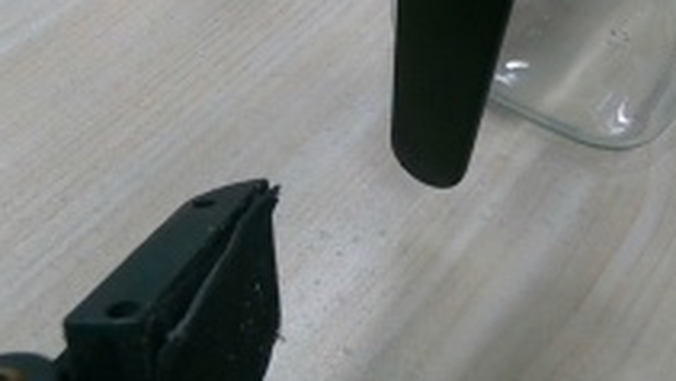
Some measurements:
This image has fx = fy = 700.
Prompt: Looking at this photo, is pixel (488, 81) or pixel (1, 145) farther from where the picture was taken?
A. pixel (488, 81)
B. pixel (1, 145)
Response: B.

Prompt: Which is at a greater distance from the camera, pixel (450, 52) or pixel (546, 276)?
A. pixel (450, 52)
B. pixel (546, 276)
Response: B.

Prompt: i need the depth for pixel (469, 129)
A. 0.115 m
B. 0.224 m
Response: A.

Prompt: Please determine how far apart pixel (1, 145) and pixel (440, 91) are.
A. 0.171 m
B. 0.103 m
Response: B.

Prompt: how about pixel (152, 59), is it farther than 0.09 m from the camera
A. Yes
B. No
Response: A.

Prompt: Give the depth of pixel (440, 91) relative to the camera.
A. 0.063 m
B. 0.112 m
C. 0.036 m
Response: B.

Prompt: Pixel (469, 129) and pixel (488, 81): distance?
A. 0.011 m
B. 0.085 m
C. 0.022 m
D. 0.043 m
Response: A.

